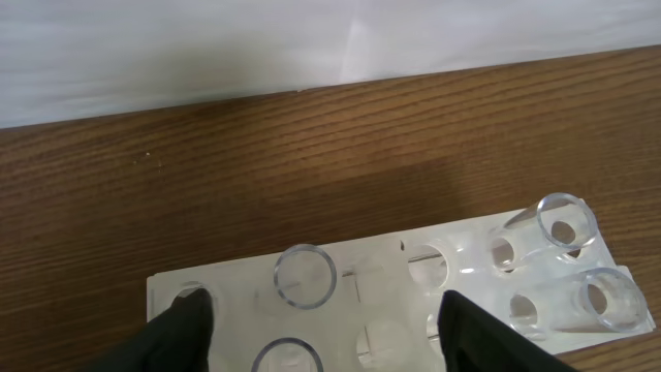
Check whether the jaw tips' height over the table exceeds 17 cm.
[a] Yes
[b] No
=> b
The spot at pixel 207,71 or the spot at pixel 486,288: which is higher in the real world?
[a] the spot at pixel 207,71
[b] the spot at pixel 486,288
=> b
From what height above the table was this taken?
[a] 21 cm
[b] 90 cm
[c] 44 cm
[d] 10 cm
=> a
